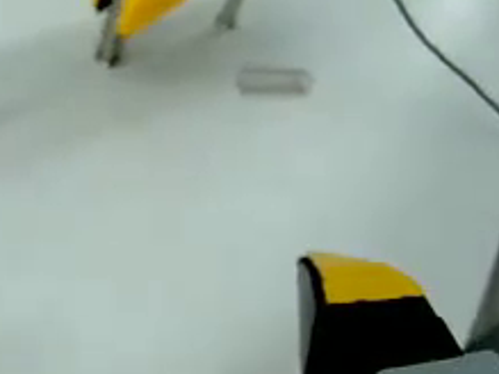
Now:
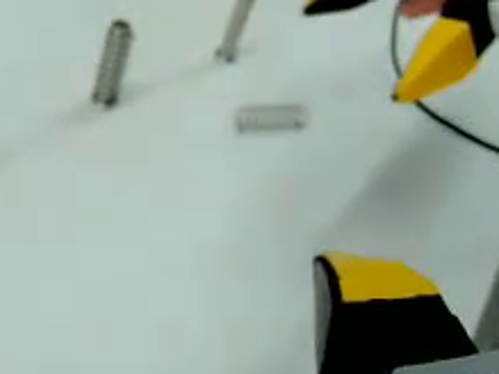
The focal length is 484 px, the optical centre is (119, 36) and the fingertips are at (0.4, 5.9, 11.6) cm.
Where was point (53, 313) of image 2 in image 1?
[63, 273]
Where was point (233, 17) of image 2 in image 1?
out of view
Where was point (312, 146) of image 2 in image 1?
[314, 110]
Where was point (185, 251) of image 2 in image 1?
[194, 211]
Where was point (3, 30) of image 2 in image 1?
out of view
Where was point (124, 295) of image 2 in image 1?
[134, 255]
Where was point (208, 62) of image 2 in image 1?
[210, 27]
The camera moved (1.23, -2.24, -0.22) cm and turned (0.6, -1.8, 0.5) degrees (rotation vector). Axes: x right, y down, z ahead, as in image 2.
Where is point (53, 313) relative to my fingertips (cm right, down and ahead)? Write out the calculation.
In image 1: (63, 273)
Lens distortion: too large to triangulate
Estimated depth ≈ 18.6 cm
Right of the camera ≈ -2.9 cm
Down from the camera ≈ 12.1 cm
From the fingertips = (right, down, depth) - fingertips = (-2.9, 12.1, 18.6) - (0.4, 5.9, 11.6) = (-3.3, 6.2, 7.0) cm
Between the fingers? no
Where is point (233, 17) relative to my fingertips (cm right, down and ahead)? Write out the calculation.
In image 1: out of view, so can't triangulate
Estimated depth ≈ 34.4 cm
Right of the camera = (x - centre x) × depth / focal length = (233 - 119) × 34.4 / 484 = 8.1 cm
Down from the camera = (y - centre y) × depth / focal length = (17 - 36) × 34.4 / 484 = -1.4 cm
From the fingertips = (right, down, depth) - fingertips = (8.1, -1.4, 34.4) - (0.4, 5.9, 11.6) = (7.7, -7.3, 22.8) cm
Between the fingers? no
